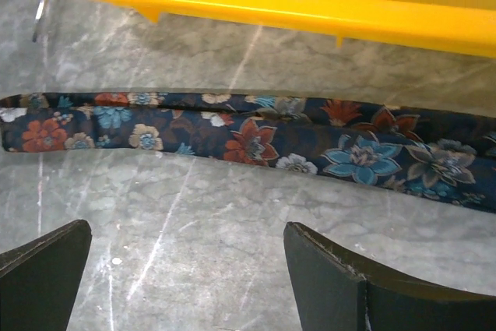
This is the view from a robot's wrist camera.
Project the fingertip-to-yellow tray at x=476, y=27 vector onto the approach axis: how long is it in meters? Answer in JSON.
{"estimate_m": 0.052}

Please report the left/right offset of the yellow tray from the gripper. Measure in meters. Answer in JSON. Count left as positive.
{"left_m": -0.116}

